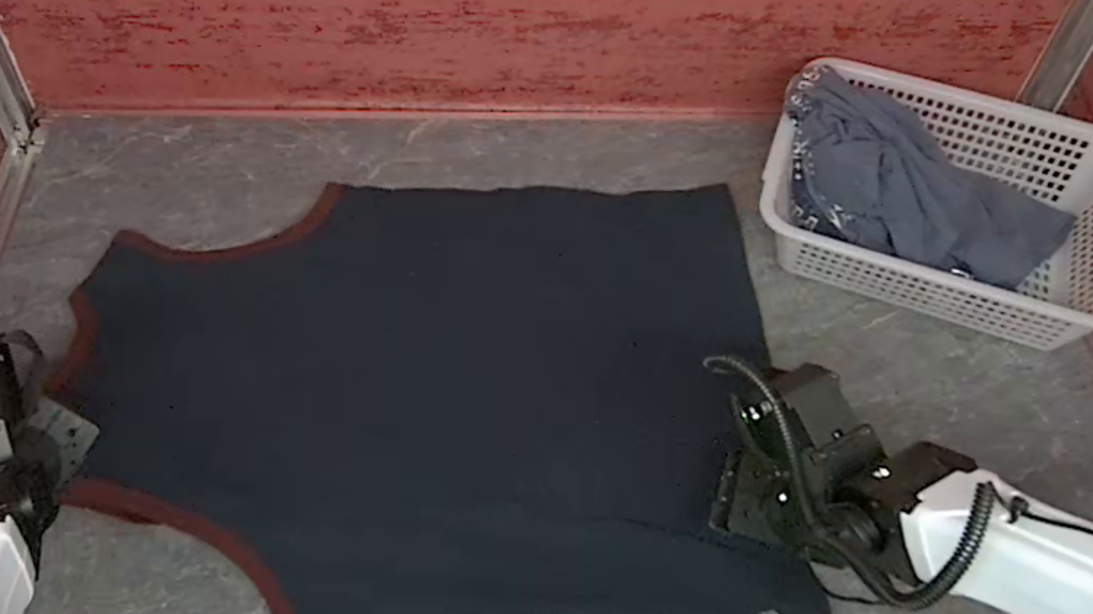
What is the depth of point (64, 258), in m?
1.106
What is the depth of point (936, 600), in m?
0.560
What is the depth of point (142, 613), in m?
0.871
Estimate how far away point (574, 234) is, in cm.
113.8
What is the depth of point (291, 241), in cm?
111.2
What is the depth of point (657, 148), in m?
1.223
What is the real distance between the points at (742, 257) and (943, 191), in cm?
21.4
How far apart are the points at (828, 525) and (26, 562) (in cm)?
47.5
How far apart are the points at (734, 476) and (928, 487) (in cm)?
20.9
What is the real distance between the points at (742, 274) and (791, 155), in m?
0.134
